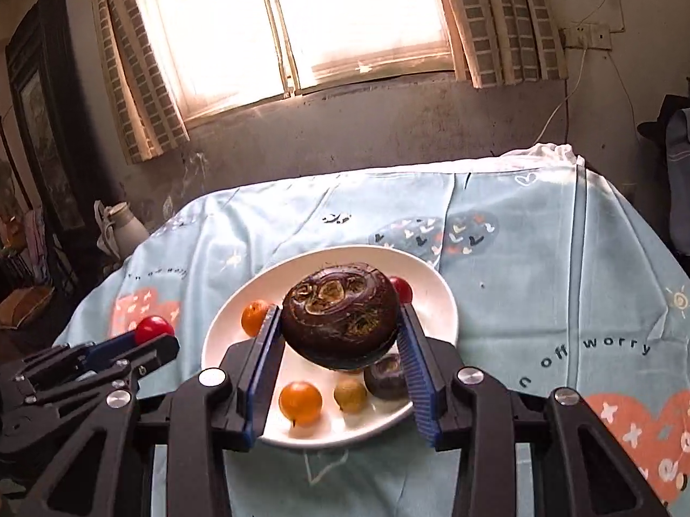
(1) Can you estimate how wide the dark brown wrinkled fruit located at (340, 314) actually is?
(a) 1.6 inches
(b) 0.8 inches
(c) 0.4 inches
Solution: a
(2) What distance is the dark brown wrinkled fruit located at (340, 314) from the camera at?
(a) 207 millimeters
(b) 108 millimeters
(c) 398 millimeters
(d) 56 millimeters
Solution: b
